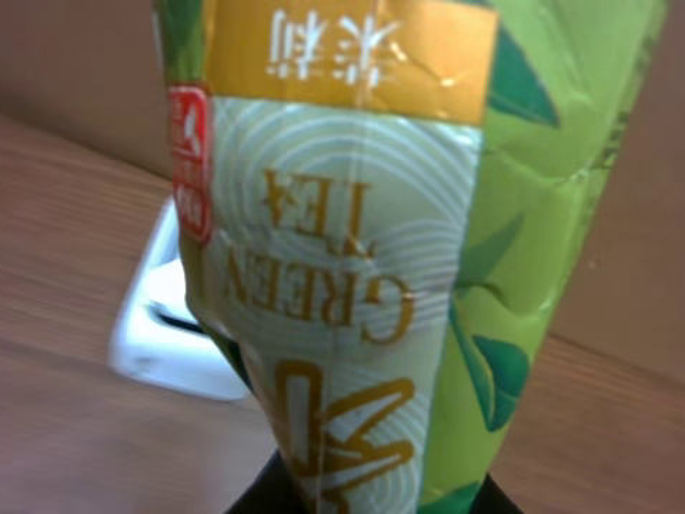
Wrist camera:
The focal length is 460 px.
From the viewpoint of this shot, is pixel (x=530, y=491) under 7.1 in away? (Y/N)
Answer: N
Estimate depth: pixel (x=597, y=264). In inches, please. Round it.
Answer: Somewhere near 16 in.
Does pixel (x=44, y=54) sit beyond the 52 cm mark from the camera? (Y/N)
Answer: N
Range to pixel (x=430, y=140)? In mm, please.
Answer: 53 mm.
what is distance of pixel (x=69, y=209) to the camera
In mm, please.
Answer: 365 mm or so.
